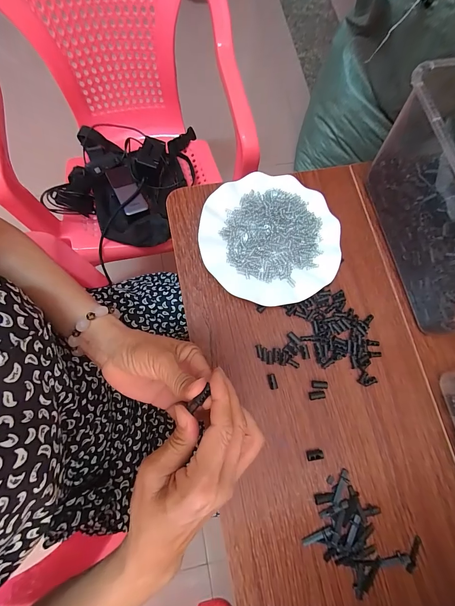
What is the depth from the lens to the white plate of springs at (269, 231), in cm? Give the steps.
Opposite edges: (197, 239), (340, 239)
Actual size across the view ~ 19.4 cm
Size in the image = 340 - 197 = 143 px
Focal length ~ 270 px
Depth = focal length * actual size / size in the image = 270 * 19.4 / 143 = 36.6 cm
